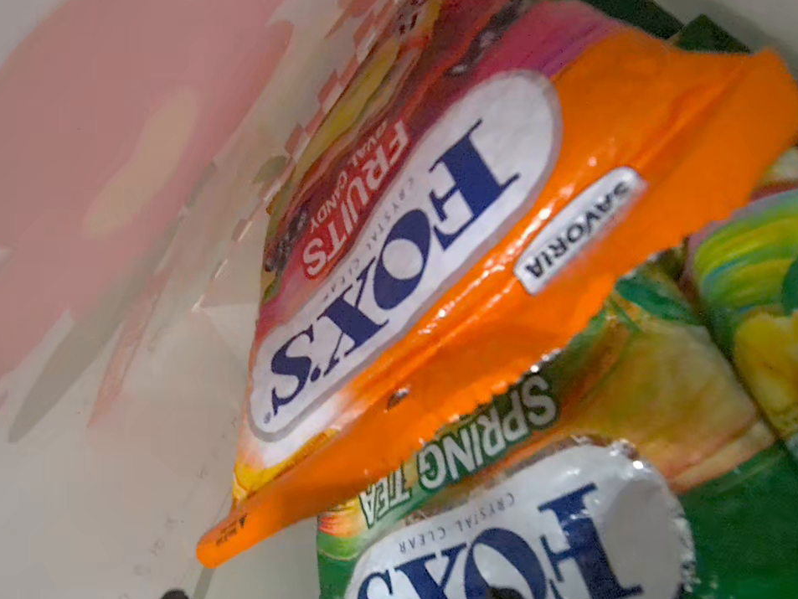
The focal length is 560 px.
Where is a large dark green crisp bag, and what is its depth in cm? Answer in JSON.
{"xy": [619, 496], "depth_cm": 11.7}
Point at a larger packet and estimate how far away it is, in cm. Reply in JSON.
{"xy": [524, 147], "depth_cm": 11.4}
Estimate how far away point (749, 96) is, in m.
0.089
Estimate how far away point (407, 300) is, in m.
0.128
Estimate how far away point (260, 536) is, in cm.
14.8
